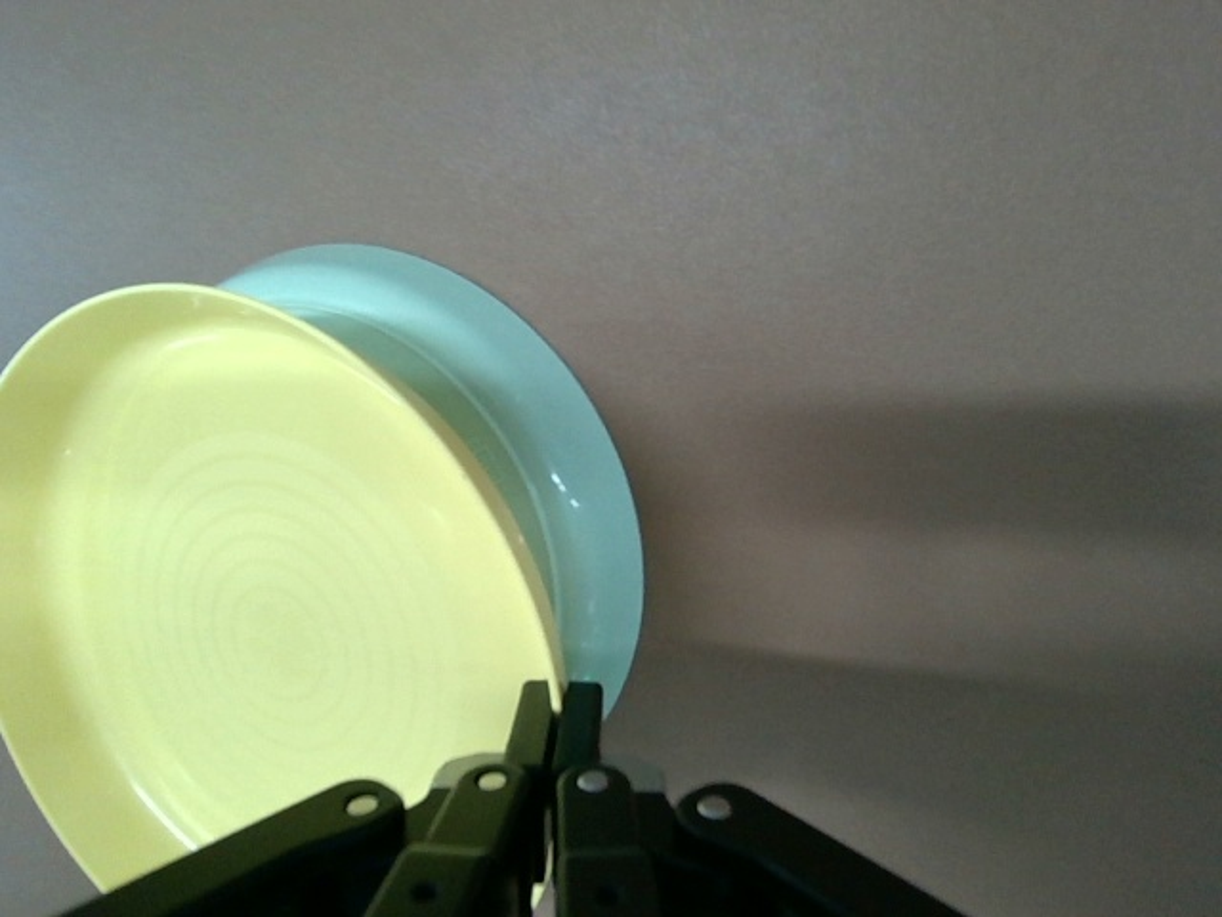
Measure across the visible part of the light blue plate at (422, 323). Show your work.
True size ≈ 13.8 cm
Opposite edges: (323, 247), (643, 607)
Size in the image = sqrt((643 - 323)^2 + (607 - 247)^2) = 482 px
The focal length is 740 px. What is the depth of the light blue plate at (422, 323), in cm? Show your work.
Distance from the camera = focal length * true size / size in the image = 740 * 13.8 / 482 = 21.2 cm
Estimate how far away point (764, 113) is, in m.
0.17
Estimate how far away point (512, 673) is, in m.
0.18
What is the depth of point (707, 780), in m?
0.21
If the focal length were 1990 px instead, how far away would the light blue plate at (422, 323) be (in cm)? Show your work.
Distance from the camera = focal length * true size / size in the image = 1990 * 13.8 / 482 = 57.0 cm
